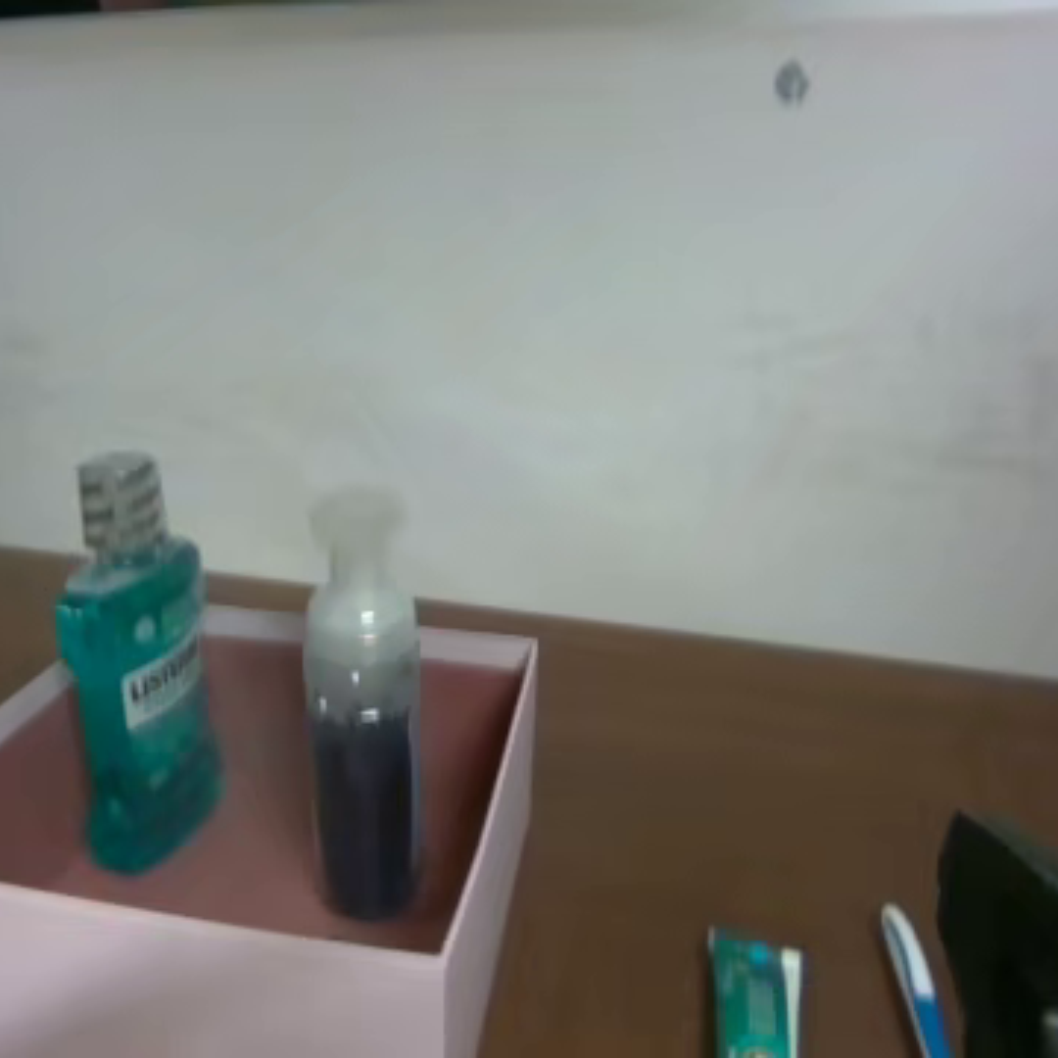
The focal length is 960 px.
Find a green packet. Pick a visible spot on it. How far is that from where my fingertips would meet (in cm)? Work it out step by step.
Where the fingertips would meet: at (433, 876), depth ≈ 9.5 cm
Green packet: at (753, 968), depth ≈ 35.0 cm
Ahead = object depth − fingertip depth = 35.0 − 9.5 = 25.5 cm
Right of the fingertips ≈ 11.8 cm
Down from the fingertips ≈ 12.8 cm
Total distance = √(ahead² + right² + down²) = √(25.5² + 11.8² + 12.8²) = 30.9 cm
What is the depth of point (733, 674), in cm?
58.9
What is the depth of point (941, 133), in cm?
51.3
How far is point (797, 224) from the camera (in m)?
0.548
